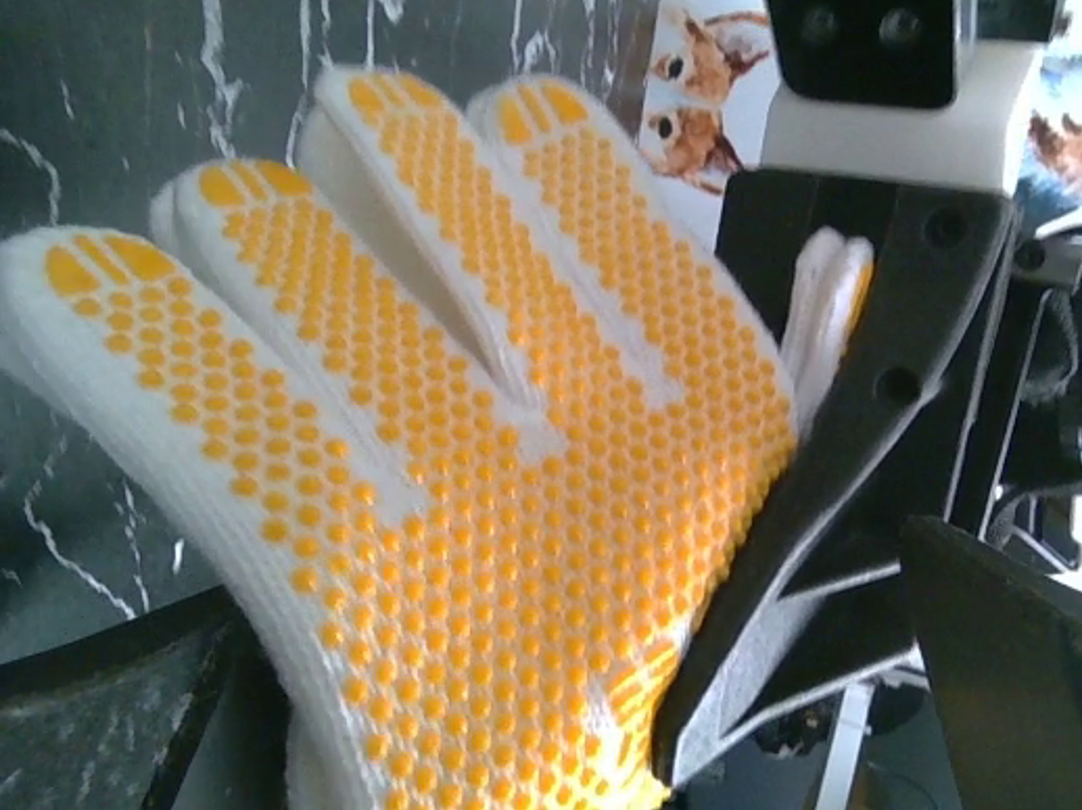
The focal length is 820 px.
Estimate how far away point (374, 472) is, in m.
0.100
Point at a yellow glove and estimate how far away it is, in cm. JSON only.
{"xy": [462, 416], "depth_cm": 11.0}
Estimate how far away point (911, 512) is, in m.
0.174
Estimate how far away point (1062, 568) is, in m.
0.305
